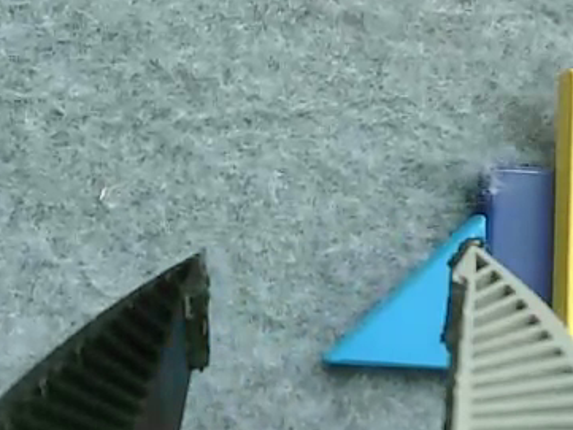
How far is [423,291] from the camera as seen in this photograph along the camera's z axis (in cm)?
16.2

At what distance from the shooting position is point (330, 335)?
0.170 metres

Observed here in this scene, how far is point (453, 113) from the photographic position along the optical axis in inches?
6.72

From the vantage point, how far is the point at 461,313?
112mm

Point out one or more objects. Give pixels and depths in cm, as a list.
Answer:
- light blue triangle (408, 330): 16.1 cm

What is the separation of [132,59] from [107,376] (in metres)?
0.090

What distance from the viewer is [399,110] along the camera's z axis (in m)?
0.170

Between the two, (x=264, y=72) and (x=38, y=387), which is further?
(x=264, y=72)

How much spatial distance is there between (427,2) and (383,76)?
0.069 ft

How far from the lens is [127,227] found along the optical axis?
166 mm

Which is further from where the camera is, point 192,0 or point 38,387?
point 192,0

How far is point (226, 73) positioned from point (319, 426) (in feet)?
0.278

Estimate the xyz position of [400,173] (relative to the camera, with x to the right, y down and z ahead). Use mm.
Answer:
(27, -10, 170)

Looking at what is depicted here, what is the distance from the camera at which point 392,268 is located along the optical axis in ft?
0.559

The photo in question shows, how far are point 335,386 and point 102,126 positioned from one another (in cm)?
8.2

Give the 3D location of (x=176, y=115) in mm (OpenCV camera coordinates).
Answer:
(-26, -24, 167)

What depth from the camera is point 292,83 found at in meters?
0.169

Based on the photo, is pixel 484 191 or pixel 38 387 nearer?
pixel 38 387
